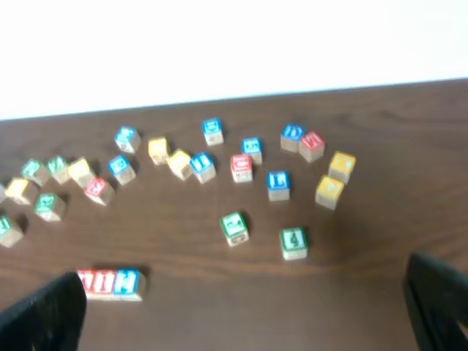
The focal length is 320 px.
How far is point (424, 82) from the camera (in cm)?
57.4
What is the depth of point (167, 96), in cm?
62.2
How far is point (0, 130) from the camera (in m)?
0.668
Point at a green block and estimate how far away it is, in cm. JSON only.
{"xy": [233, 223], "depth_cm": 43.1}
